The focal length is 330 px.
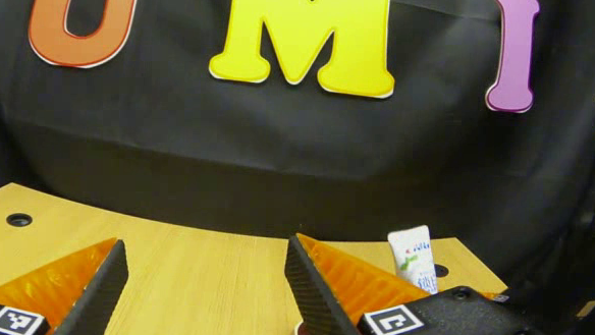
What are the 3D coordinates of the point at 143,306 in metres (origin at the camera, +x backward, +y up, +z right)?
(-0.379, -0.230, -0.192)

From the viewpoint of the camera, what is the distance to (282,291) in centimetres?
49.8

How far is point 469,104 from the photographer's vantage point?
625 millimetres

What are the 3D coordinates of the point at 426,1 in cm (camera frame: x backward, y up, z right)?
(-56.5, 36.4, 29.4)

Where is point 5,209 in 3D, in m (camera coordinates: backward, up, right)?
(-0.452, -0.131, -0.555)

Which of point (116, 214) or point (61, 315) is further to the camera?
point (116, 214)

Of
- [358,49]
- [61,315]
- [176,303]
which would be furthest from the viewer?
[358,49]

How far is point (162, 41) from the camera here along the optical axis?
1.733 ft

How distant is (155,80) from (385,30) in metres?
0.465

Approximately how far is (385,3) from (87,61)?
0.622 m

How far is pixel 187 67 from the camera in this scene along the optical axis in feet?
1.805

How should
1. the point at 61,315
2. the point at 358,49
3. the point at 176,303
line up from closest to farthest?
1. the point at 61,315
2. the point at 176,303
3. the point at 358,49

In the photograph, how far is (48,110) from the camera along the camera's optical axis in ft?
1.727

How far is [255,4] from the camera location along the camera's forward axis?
528 mm

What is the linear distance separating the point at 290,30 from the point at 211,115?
236 millimetres

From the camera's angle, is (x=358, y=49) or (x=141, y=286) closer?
(x=141, y=286)

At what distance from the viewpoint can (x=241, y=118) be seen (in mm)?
588

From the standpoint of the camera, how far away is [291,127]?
0.605m

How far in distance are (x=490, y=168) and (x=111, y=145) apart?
33.04 inches

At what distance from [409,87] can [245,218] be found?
0.444 metres

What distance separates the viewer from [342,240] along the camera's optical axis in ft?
2.314

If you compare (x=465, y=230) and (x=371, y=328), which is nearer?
(x=371, y=328)
